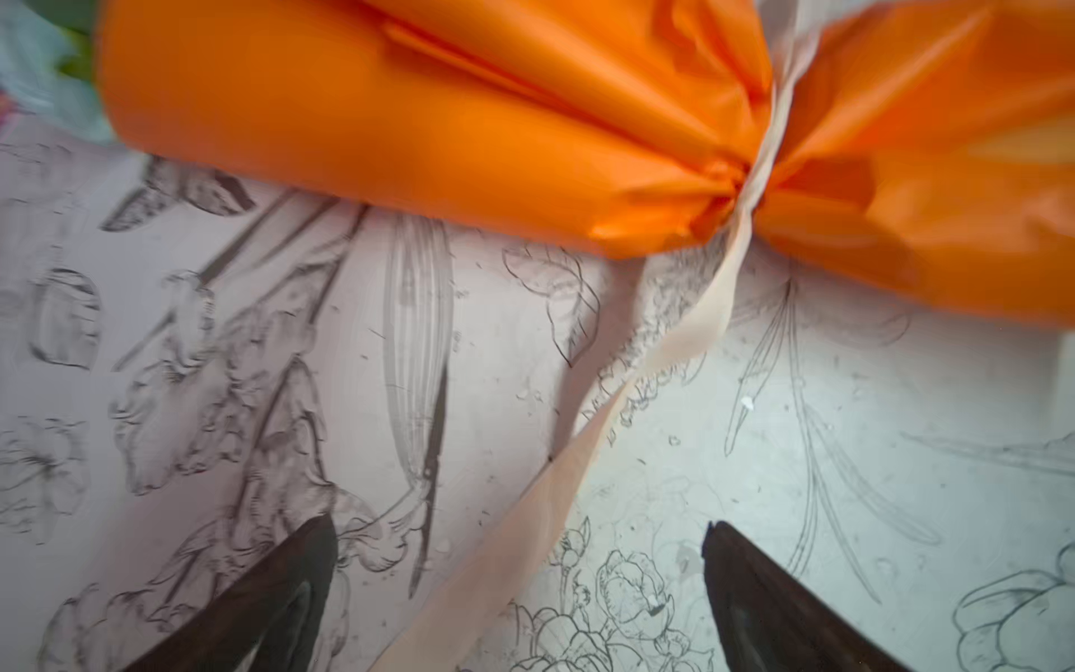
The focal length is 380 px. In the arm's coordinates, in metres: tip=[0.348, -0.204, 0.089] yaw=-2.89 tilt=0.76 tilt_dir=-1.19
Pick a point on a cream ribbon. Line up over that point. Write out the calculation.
Cream ribbon: pixel (581, 454)
Going straight down, the gripper lands at: (534, 503)
Gap right in the picture ≈ 0.021 m
Gap up in the picture ≈ 0.019 m
Picture right, in the arm's axes = (cos(yaw), sin(yaw)) = (cos(-2.89), sin(-2.89)) = (-0.969, -0.249)
Picture up, in the arm's axes = (-sin(yaw), cos(yaw)) = (0.249, -0.969)
Move = gap right × picture right + gap up × picture up = 0.021 × (-0.969, -0.249) + 0.019 × (0.249, -0.969) = (-0.016, -0.024) m
New position = tip + move = (0.348, -0.204) + (-0.016, -0.024) = (0.332, -0.228) m
Length of the move = √((-0.016)² + (-0.024)²) = 0.029 m
Already lined up (within 0.02 m)? 0.029 ≥ 0.02, so no
